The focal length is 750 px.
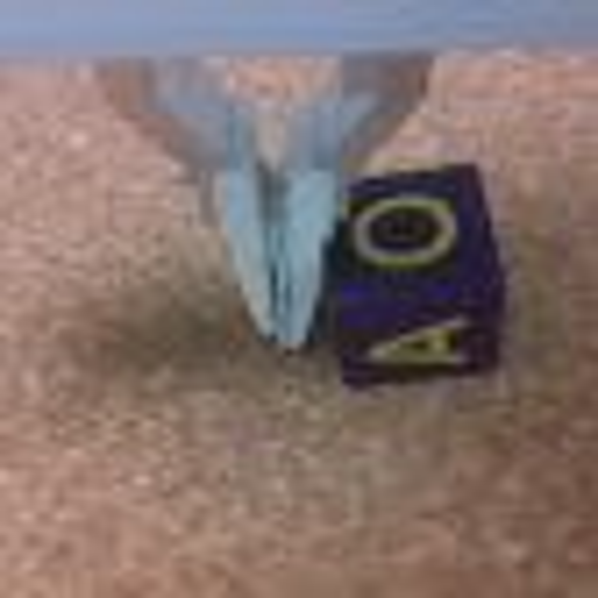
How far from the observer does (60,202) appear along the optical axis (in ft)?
0.751

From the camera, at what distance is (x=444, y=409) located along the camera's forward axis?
174 mm

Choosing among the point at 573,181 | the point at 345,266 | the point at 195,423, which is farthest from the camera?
the point at 573,181

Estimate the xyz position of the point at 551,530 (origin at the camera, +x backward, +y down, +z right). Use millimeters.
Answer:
(-156, 48, 51)

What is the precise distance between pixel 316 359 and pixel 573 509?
0.219 ft

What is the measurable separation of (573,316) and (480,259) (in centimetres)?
4.2

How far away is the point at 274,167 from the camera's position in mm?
225

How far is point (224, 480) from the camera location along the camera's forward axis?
0.171m

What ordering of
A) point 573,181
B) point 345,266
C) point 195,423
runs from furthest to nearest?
point 573,181
point 195,423
point 345,266

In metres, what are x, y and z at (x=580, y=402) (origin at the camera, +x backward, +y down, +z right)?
(-0.171, 0.023, 0.062)

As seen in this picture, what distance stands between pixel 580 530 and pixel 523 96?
13.3cm

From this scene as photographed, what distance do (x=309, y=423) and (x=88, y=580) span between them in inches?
2.30

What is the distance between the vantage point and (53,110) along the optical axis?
25.5 centimetres

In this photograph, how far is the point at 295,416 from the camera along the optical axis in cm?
17.8

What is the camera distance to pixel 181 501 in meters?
0.169

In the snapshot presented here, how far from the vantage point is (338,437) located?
17.3 cm

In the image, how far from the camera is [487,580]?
0.498 ft

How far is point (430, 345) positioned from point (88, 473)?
0.090 m

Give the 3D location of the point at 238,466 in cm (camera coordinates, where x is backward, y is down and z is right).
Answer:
(-17.2, 3.8, -1.6)

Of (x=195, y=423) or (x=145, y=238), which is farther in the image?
(x=145, y=238)

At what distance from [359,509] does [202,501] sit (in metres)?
0.035

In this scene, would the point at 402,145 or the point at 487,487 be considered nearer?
the point at 487,487

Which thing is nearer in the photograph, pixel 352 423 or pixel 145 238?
pixel 352 423
